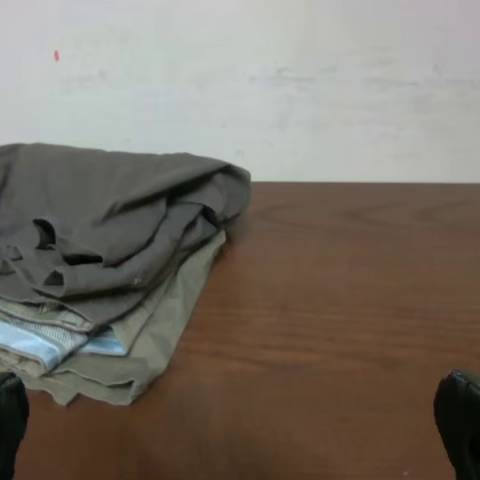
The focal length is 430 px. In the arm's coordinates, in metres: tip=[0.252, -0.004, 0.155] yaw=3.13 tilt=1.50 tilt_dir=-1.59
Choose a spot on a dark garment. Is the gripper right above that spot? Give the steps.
Dark garment: pixel (54, 224)
Spot straight below the gripper: below the picture
Error right in the picture ≈ -0.120 m
Error up in the picture ≈ 0.194 m
Picture right, in the arm's axes = (cos(yaw), sin(yaw)) = (cos(3.13), sin(3.13)) = (-1.000, 0.012)
Picture up, in the arm's axes = (-sin(yaw), cos(yaw)) = (-0.012, -1.000)
Move = error right × picture right + error up × picture up = -0.120 × (-1.000, 0.012) + 0.194 × (-0.012, -1.000) = (0.118, -0.195) m
New position = tip + move = (0.252, -0.004) + (0.118, -0.195) = (0.370, -0.199) m
Distance to move = √(0.118² + (-0.195)²) = 0.228 m
Lined up (within 0.02 m)? 0.228 ≥ 0.02, so no
